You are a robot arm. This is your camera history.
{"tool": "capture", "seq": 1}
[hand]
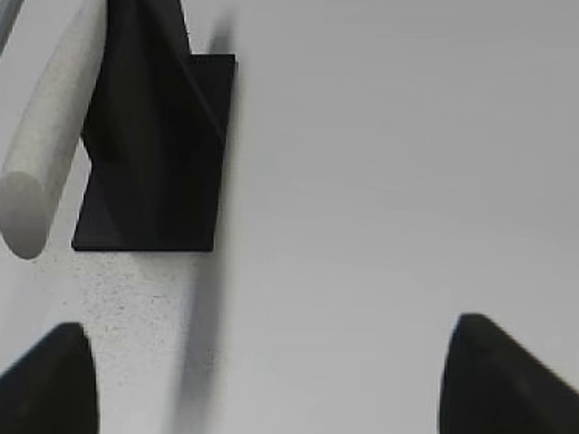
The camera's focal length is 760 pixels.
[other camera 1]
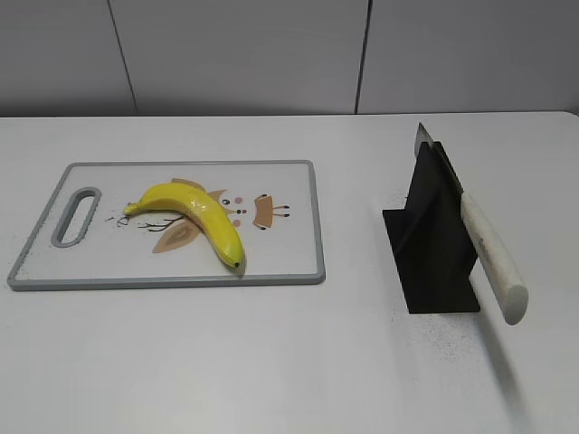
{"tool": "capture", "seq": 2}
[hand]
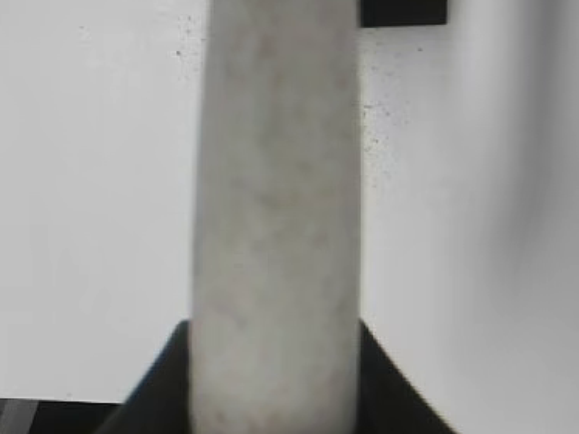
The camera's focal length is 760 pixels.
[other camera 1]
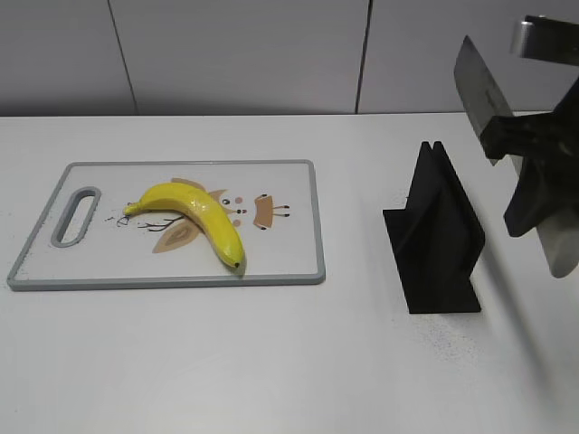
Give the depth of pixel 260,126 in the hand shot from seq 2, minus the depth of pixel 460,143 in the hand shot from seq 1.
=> -369 millimeters
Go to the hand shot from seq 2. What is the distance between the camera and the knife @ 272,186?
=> about 83 millimeters
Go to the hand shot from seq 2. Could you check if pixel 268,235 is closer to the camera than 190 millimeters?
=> yes
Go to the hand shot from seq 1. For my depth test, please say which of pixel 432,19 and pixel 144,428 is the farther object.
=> pixel 432,19
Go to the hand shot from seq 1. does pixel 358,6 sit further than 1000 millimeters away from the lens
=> no
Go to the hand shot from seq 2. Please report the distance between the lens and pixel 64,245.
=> about 320 millimeters
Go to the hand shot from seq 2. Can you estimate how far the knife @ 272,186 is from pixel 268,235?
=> about 5 millimeters
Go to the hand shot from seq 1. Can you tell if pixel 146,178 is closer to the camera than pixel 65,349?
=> no
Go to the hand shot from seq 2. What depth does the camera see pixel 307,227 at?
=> about 84 millimeters
